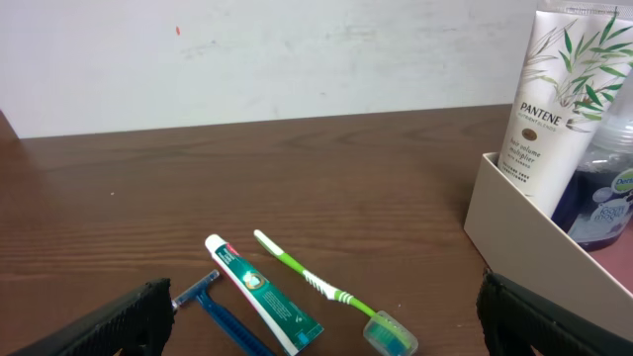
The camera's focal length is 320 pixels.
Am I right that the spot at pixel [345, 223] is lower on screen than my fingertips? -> no
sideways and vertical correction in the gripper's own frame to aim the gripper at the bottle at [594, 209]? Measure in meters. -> right 0.233 m, then down 0.068 m
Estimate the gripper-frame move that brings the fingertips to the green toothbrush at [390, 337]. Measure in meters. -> right 0.054 m, then down 0.136 m, then forward 0.089 m
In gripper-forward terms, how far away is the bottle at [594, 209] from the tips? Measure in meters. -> 0.158 m
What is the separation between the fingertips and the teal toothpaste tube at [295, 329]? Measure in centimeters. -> 17.6 cm
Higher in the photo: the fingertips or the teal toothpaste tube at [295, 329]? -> the fingertips
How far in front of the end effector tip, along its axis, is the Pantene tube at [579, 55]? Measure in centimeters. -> 14.0 cm
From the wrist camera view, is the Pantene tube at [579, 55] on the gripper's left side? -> no
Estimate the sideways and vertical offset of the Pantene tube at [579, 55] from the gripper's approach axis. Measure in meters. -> right 0.162 m, then up 0.054 m
